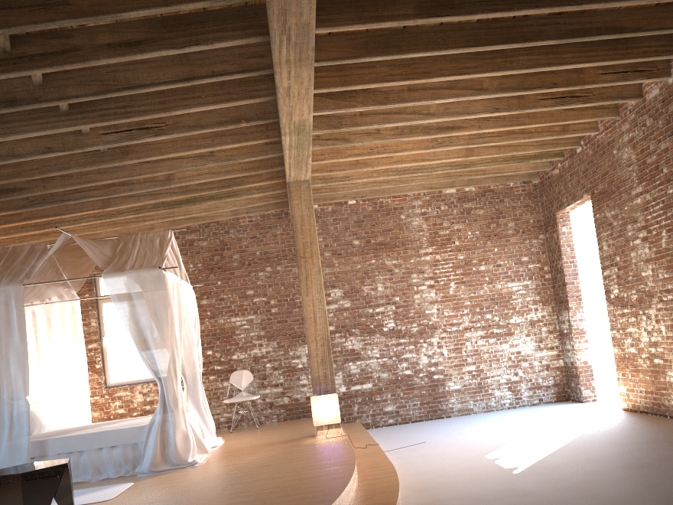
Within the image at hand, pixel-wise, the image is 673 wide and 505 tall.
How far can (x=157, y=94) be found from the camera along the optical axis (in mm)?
6281

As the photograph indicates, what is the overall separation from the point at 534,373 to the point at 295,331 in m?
3.95

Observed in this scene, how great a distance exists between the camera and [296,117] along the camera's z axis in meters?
6.21

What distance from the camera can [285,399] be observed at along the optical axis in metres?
10.6

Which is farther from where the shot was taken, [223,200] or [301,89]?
[223,200]

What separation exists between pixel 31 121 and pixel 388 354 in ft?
21.0

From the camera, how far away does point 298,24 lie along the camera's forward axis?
4522mm

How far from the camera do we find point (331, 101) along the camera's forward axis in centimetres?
696

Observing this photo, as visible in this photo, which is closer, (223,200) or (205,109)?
(205,109)

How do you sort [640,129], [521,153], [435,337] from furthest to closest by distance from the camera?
[435,337]
[521,153]
[640,129]

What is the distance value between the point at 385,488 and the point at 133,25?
4.02 metres

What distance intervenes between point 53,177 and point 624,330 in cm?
727

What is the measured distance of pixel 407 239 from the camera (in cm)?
1103

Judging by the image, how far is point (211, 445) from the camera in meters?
8.14

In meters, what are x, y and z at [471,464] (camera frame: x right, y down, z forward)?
(1.35, 2.11, 6.53)

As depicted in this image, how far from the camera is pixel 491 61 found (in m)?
6.48

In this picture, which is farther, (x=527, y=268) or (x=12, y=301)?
(x=527, y=268)

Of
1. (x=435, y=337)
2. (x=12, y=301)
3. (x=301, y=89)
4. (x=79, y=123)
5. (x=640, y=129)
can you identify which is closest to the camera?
(x=301, y=89)

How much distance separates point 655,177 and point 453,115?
95.2 inches

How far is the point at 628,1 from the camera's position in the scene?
17.6ft

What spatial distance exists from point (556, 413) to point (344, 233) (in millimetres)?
4300

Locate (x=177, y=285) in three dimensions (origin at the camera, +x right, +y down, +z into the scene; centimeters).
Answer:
(-184, 38, 792)

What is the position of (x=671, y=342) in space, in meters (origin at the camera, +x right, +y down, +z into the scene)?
(3.84, 1.03, 7.55)
